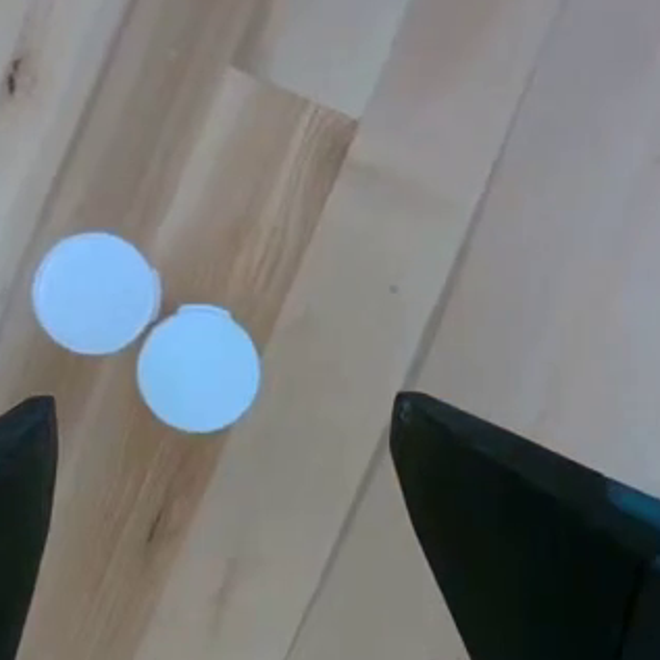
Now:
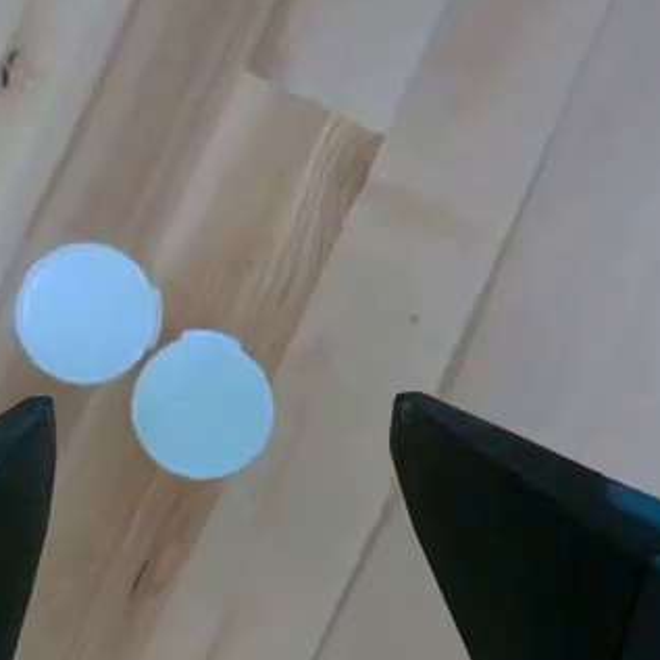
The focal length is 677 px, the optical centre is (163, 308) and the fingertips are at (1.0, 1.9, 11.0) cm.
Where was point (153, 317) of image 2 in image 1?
[153, 295]
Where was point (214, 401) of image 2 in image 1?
[208, 364]
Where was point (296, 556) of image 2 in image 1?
[294, 503]
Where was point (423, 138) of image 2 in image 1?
[397, 119]
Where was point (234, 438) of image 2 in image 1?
[228, 397]
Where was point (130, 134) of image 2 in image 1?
[127, 129]
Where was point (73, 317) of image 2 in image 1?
[84, 300]
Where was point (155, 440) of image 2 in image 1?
[158, 402]
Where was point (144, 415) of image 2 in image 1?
[148, 380]
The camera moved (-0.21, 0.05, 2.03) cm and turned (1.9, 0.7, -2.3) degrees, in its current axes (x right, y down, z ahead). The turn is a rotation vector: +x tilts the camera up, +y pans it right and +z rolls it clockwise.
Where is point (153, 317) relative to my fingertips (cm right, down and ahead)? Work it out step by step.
Same point in image 1: (153, 295)
Lens distortion: small
Corrected for the turn = (153, 295) rotated by (-1.9, -0.7, 2.3) degrees = (145, 317)
Disparity in x = 145 − 153 = -8 px, too small to triangulate
Depth by eye ≈ 12.6 cm
Right of the camera = (x − centre x) × depth ÷ focal length = (153 − 163) × 12.6 ÷ 677 = -0.2 cm
Down from the camera = (y − centre y) × depth ÷ focal length = (317 − 308) × 12.6 ÷ 677 = 0.2 cm
From the fingertips = (right, down, depth) − fingertips = (-0.2, 0.2, 12.6) − (1.0, 1.9, 11.0) = (-1.2, -1.7, 1.6) cm
Between the fingers? no
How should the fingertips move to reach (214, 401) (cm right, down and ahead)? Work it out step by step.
Same point in image 1: (208, 364)
Lens distortion: small
Corrected for the turn = (208, 364) rotated by (-1.9, -0.7, 2.3) degrees = (197, 388)
Disparity in x = 197 − 214 = -17 px
Pixels from centre = 197 − 163 = 34 px
Depth = (focal length × move right − pixels from centre × move ahead) ÷ disparity = (677 × (-0.21) − 34 × 2.03) ÷ (-17) = (-142.17 − 69.02) ÷ (-17) = -211.19 ÷ (-17) = 12.4 cm
Right of the camera = (x − centre x) × depth ÷ focal length = (214 − 163) × 12.4 ÷ 677 = 0.9 cm
Down from the camera = (y − centre y) × depth ÷ focal length = (401 − 308) × 12.4 ÷ 677 = 1.7 cm
From the fingertips = (right, down, depth) − fingertips = (0.9, 1.7, 12.4) − (1.0, 1.9, 11.0) = (-0.1, -0.2, 1.4) cm
Between the fingers? maybe
